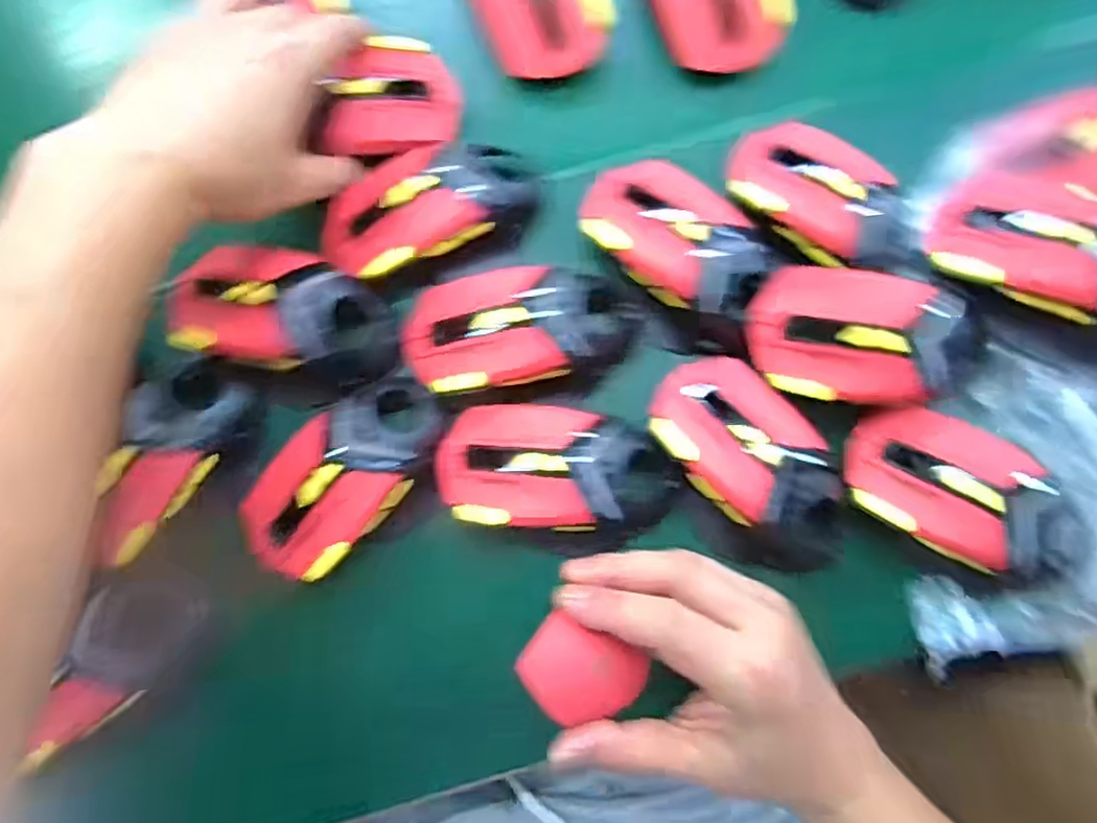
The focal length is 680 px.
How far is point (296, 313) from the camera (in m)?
0.336
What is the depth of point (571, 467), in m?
0.325
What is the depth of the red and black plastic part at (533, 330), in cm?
35.2
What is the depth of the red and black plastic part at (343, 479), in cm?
33.9
